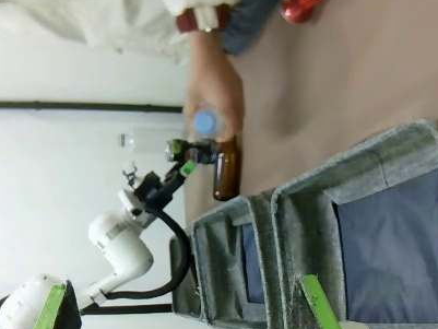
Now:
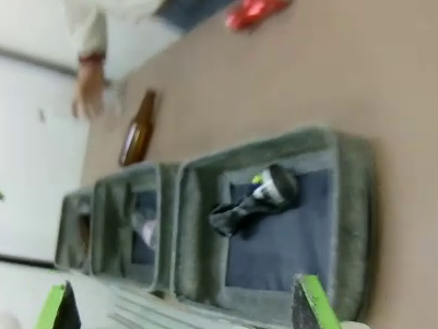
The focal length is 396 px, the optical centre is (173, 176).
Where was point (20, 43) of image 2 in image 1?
[95, 92]
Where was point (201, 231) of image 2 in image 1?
[309, 265]
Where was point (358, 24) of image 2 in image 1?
out of view
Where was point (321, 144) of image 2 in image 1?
[426, 138]
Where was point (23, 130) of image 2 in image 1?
[120, 177]
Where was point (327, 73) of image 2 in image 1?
[409, 49]
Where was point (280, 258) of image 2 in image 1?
[402, 285]
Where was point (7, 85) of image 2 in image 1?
[93, 137]
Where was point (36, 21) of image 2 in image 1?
[104, 67]
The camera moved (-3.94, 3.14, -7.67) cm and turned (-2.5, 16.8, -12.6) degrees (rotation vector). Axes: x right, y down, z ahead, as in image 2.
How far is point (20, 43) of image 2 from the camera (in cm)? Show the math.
Same point in image 1: (95, 92)
Lens distortion: too large to triangulate
Depth by eye ~ 161.7 cm
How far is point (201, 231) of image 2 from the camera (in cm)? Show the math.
Same point in image 1: (309, 265)
Lens distortion: too large to triangulate
Depth by eye ~ 60.2 cm
